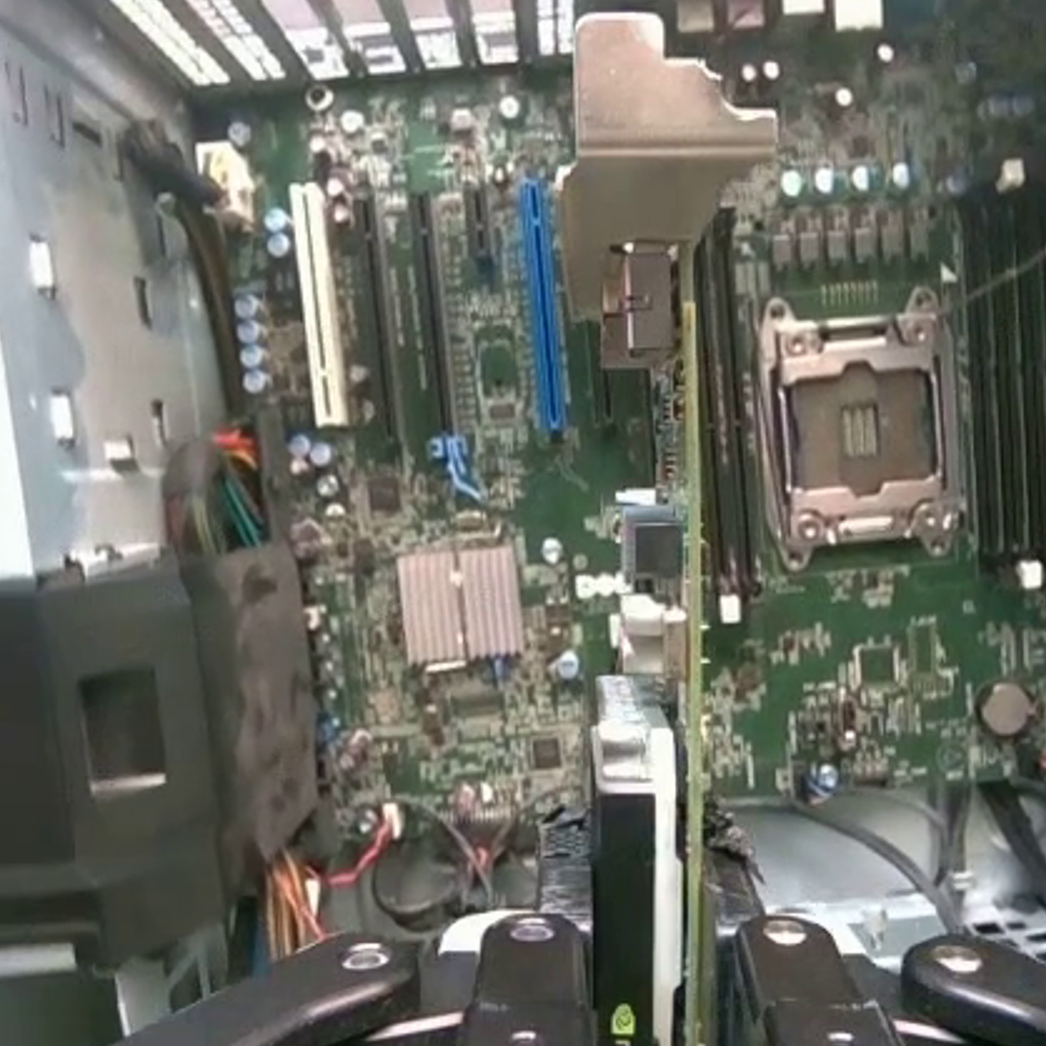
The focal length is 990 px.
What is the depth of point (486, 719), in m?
0.385
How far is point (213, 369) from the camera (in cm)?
36.1
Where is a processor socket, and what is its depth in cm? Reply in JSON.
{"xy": [859, 394], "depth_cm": 37.3}
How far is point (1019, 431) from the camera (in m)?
0.377
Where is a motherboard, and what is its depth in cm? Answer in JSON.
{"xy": [887, 291], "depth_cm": 37.2}
